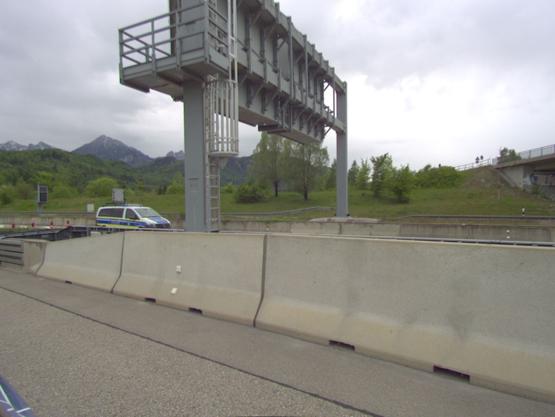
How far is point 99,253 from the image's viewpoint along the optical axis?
7044 millimetres

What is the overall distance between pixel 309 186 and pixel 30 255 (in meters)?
46.3

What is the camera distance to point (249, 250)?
473 centimetres

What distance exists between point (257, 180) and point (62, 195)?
50838 millimetres

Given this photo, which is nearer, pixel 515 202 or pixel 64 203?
pixel 515 202

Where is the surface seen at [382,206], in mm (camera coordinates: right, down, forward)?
(14182, -223, 47016)

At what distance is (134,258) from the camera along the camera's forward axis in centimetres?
637

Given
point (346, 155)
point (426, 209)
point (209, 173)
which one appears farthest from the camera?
point (426, 209)

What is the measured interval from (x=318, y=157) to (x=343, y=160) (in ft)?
88.1

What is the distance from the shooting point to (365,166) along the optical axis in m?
62.3

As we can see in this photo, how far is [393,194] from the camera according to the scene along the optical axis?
5445 cm

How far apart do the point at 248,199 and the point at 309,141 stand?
35.5 meters

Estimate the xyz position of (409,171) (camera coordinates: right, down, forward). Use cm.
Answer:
(1812, -491, 4793)

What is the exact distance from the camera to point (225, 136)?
9.15 metres

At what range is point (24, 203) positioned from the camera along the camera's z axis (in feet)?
256

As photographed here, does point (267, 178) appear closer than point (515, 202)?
No

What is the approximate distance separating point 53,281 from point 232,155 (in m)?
5.04

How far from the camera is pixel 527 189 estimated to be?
52.3 m

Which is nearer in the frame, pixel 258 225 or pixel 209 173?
pixel 209 173

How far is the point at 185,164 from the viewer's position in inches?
360

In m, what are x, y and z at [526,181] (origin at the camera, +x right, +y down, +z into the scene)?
(37.05, -3.96, 52.32)

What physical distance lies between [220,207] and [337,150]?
585 inches

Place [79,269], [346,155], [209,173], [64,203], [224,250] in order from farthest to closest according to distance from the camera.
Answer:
[64,203] → [346,155] → [209,173] → [79,269] → [224,250]
